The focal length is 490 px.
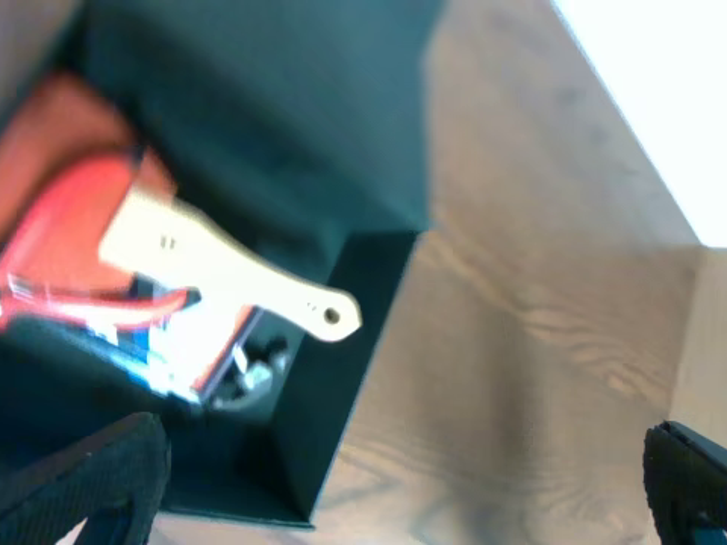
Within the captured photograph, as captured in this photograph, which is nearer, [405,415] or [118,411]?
[118,411]

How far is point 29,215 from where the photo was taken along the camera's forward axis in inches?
8.42

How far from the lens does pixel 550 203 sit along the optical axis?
53.6 centimetres

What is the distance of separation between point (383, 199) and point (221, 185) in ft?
0.32

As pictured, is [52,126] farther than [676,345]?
No

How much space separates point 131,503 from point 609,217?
0.66 metres

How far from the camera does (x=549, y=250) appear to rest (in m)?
0.54

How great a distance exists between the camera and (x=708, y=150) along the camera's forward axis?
25.68 inches

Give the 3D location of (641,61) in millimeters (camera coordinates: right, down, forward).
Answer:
(335, -255, 561)

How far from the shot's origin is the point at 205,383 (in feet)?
0.89

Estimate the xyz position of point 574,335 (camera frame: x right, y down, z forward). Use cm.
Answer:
(26.1, 7.8, 58.4)

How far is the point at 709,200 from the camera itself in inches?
29.55

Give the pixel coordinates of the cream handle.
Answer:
(223,265)

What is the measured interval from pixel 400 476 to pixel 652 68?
21.62 inches

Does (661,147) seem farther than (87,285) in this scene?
Yes

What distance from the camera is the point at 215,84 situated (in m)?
0.23

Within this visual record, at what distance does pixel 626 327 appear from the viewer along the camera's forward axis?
67.8 cm

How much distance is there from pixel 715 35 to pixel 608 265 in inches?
11.35
